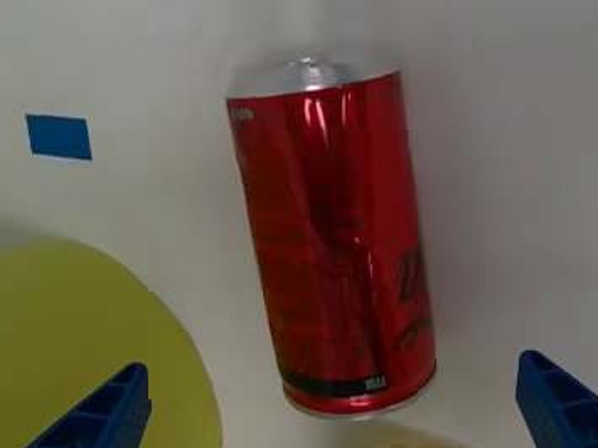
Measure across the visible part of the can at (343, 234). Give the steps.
Physical size ~ 4.9 cm
Opposite edges: (255, 250), (418, 222)
Size in the image = sqrt((418 - 255)**2 + (250 - 222)**2) = 165 px
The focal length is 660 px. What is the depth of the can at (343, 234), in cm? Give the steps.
Depth = focal length * physical size / size in the image = 660 * 4.9 / 165 = 19.6 cm
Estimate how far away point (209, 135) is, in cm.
25.5
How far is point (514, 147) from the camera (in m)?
0.203
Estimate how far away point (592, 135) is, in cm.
19.2
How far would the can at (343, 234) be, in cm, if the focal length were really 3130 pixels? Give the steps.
Depth = focal length * physical size / size in the image = 3130 * 4.9 / 165 = 93.0 cm
